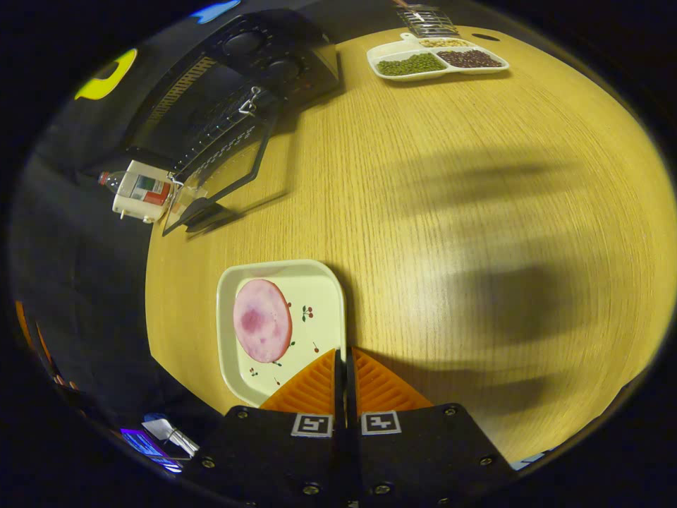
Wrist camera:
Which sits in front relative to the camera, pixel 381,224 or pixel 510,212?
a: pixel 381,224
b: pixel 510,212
b

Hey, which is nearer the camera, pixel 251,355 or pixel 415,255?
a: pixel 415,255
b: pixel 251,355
a

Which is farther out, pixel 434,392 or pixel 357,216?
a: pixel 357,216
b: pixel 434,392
a

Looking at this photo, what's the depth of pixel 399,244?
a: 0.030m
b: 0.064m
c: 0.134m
c

